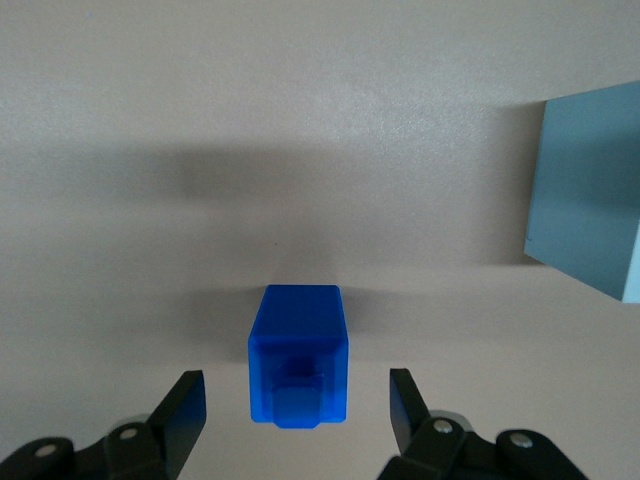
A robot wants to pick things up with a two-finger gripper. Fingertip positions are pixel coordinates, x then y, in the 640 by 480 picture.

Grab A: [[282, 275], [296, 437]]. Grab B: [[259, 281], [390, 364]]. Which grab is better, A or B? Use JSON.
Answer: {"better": "A", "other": "slips"}

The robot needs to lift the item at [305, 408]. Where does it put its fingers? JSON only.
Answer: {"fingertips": [[232, 365], [367, 364]]}

